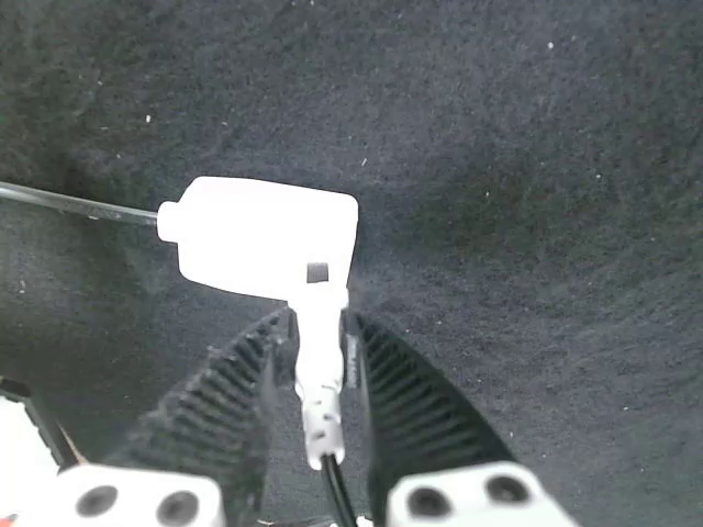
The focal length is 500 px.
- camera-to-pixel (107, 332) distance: 18 centimeters
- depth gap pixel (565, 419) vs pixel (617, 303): 4 centimeters
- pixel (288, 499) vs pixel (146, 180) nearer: Pixel (146, 180)
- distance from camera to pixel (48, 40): 12 centimeters
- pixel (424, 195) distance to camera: 15 centimeters
